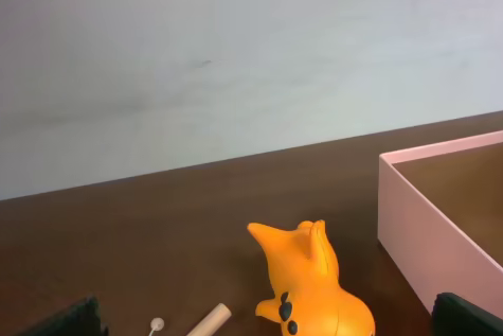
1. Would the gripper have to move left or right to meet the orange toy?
For the orange toy, it's right.
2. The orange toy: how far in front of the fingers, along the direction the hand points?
The orange toy: 9.4 centimetres.
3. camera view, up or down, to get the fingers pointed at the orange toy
That's a move down.
